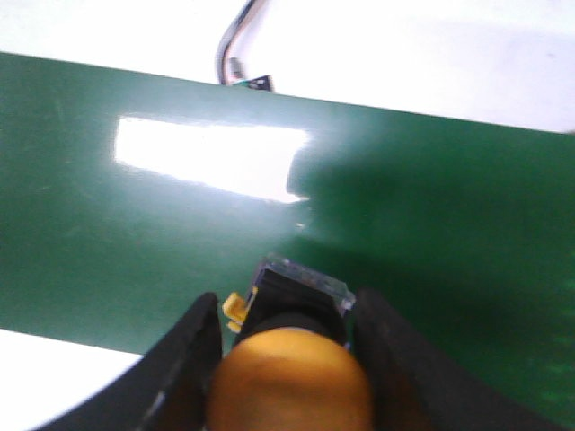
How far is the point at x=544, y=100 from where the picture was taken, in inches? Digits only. 11.1
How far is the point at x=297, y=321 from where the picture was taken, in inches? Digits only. 4.2
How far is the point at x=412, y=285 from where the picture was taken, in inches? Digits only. 8.9
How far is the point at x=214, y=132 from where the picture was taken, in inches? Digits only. 9.1
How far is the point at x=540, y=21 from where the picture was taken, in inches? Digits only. 11.0
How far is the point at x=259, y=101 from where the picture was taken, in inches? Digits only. 9.0
